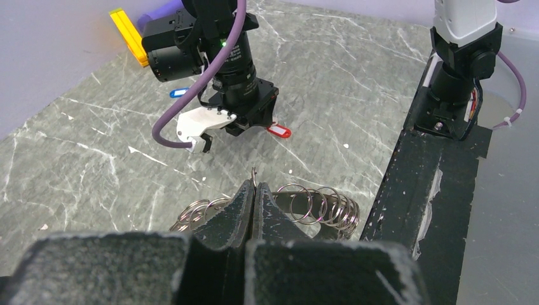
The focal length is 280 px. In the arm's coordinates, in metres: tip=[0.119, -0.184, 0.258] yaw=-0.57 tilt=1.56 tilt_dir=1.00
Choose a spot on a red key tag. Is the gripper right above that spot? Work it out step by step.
Red key tag: pixel (278, 129)
Going straight down, the gripper lands at: (281, 290)
Offset right in the picture ≈ -0.001 m
Offset up in the picture ≈ 0.261 m
Picture right, in the arm's axes = (cos(yaw), sin(yaw)) = (cos(-0.57), sin(-0.57)) = (0.842, -0.540)
Picture up, in the arm's axes = (-sin(yaw), cos(yaw)) = (0.540, 0.842)
Move = offset right × picture right + offset up × picture up = -0.001 × (0.842, -0.540) + 0.261 × (0.540, 0.842) = (0.140, 0.220) m
New position = tip + move = (0.119, -0.184) + (0.140, 0.220) = (0.259, 0.036) m
Distance to move = √(0.140² + 0.220²) = 0.261 m
Lined up (within 0.02 m)? 0.261 ≥ 0.02, so no
